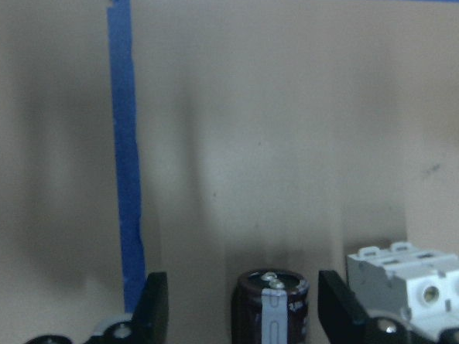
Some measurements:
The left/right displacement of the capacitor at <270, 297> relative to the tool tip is 10 mm to the right.
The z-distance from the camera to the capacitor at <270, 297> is 141 mm.
